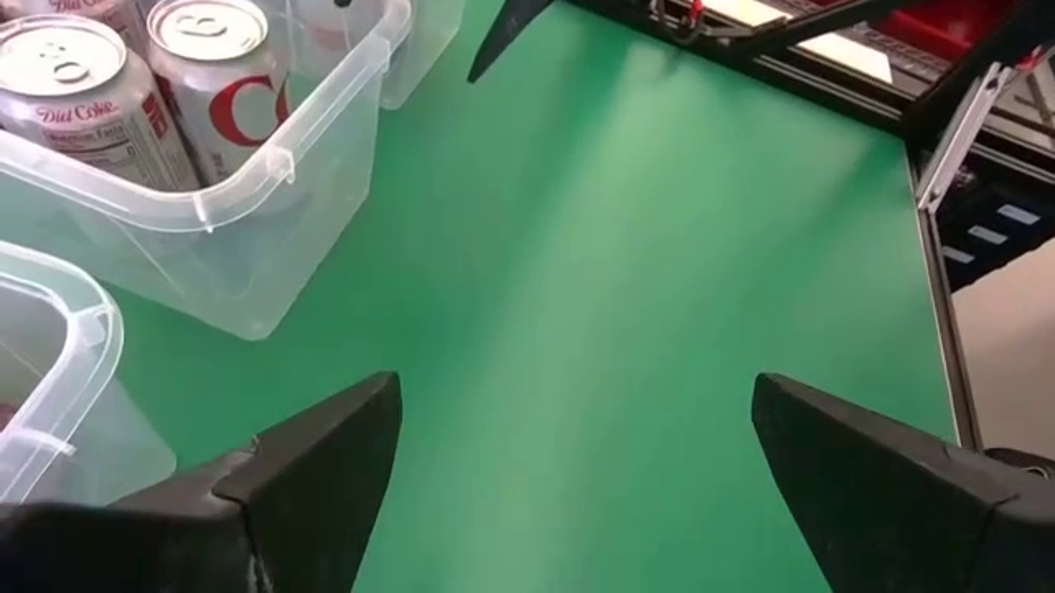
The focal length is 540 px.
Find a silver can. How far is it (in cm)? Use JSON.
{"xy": [221, 71], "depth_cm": 25.5}
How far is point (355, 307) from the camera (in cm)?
33.9
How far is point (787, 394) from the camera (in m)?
0.095
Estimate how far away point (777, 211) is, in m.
0.486
